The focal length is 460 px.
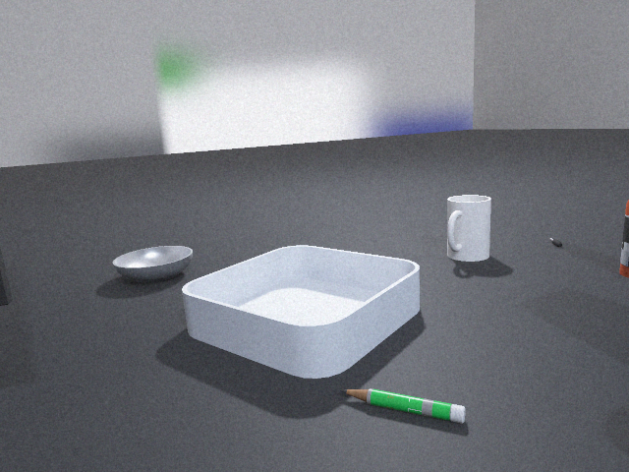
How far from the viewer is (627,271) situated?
636 mm

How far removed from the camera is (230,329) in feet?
1.62

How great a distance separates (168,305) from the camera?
648mm

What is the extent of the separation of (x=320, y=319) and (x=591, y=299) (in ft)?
1.10

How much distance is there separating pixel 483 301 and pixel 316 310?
212mm

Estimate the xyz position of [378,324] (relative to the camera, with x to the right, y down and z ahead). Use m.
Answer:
(0.069, 0.094, 0.493)

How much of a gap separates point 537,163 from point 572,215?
1039 millimetres

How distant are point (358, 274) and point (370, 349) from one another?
18.0cm

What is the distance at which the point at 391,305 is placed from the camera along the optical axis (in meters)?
0.51

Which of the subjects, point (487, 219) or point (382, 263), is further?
point (487, 219)

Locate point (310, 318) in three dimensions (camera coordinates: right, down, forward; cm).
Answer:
(-0.5, 10.1, 56.8)

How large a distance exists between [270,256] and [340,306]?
0.14 meters

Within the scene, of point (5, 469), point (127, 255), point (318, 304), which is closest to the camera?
point (5, 469)

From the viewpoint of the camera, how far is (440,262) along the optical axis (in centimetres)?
75.6

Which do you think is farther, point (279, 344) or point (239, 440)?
point (279, 344)

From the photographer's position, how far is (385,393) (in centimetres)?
38.6

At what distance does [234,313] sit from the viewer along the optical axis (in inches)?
18.97

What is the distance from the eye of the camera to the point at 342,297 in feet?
2.05

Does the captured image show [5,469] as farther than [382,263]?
No

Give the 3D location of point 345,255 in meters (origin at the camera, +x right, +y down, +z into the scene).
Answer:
(0.044, 0.027, 0.658)

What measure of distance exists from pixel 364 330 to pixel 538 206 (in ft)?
2.75

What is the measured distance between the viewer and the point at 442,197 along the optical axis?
4.353 feet

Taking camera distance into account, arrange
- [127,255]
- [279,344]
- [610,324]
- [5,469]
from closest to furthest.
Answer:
[5,469], [279,344], [610,324], [127,255]
